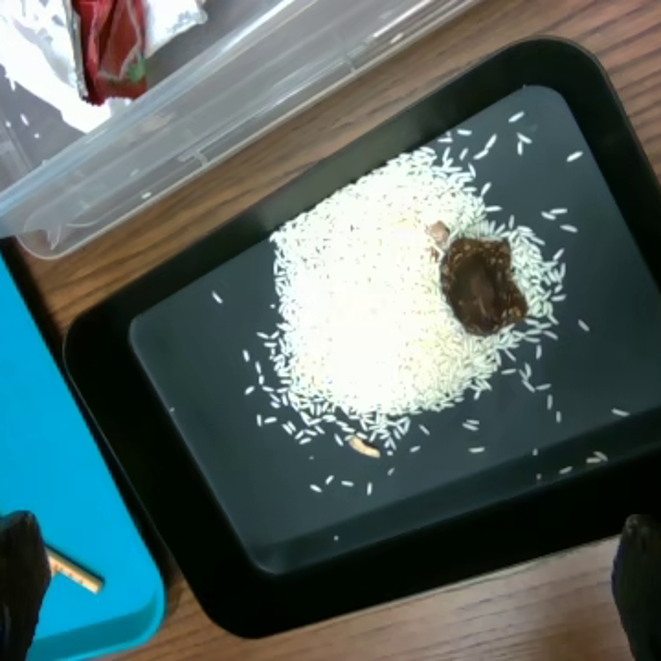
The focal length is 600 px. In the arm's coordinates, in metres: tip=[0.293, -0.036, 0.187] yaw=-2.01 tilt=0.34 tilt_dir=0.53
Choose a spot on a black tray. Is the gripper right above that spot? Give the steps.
Black tray: pixel (292, 557)
Spot straight below the gripper: (445, 311)
Offset right in the picture ≈ -0.077 m
Offset up in the picture ≈ -0.147 m
Picture right, in the arm's axes = (cos(yaw), sin(yaw)) = (cos(-2.01), sin(-2.01)) = (-0.425, -0.905)
Picture up, in the arm's axes = (-sin(yaw), cos(yaw)) = (0.905, -0.425)
Move = offset right × picture right + offset up × picture up = -0.077 × (-0.425, -0.905) + (-0.147) × (0.905, -0.425) = (-0.100, 0.132) m
Target = tip + move = (0.293, -0.036) + (-0.100, 0.132) = (0.193, 0.096) m
Distance to move = √((-0.100)² + 0.132²) = 0.166 m
Lined up (within 0.02 m)? 0.166 ≥ 0.02, so no
